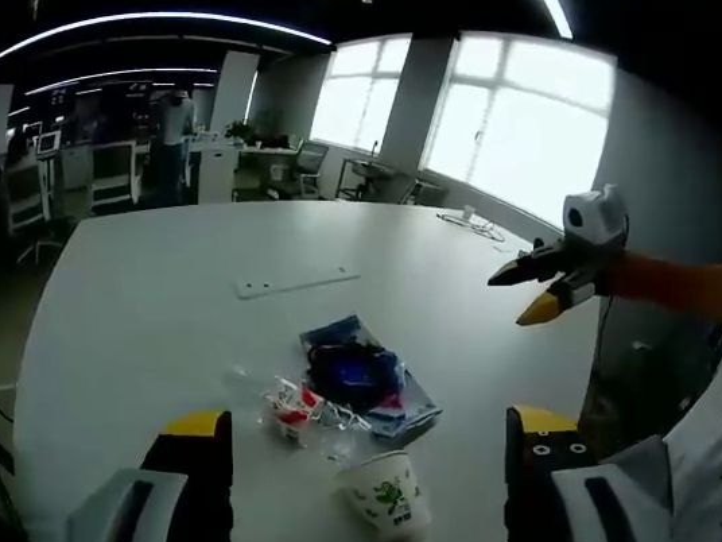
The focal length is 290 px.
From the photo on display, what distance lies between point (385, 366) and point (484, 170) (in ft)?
8.514

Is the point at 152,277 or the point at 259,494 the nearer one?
the point at 259,494

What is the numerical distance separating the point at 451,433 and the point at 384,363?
0.458 feet

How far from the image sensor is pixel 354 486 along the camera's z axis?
0.200 meters

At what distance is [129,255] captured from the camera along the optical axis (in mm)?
505

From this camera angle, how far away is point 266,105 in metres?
5.332

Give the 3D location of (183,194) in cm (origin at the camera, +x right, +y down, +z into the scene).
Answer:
(-192.4, -85.1, 257.9)

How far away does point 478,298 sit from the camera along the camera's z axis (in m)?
0.717

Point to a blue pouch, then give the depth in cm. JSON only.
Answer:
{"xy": [404, 410], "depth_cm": 33.4}

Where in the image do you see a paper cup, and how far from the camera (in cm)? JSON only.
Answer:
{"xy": [385, 496], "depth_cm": 18.6}

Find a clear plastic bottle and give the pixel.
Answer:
[299,410]

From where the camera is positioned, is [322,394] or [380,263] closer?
[322,394]

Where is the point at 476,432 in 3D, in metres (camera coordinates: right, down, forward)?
(0.160, 0.222, 0.325)

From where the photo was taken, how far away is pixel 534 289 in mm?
910

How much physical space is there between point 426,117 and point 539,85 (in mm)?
1303

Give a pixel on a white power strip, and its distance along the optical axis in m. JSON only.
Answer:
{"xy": [295, 282], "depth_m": 0.578}

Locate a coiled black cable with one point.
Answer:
(350,368)

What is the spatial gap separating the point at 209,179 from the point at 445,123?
8.464ft

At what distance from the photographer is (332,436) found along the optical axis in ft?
0.944

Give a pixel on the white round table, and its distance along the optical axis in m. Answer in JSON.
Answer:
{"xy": [131, 320], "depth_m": 0.348}

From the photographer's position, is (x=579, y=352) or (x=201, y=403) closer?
(x=201, y=403)

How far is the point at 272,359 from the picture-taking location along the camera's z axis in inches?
14.83

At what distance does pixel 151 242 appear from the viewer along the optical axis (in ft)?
1.911
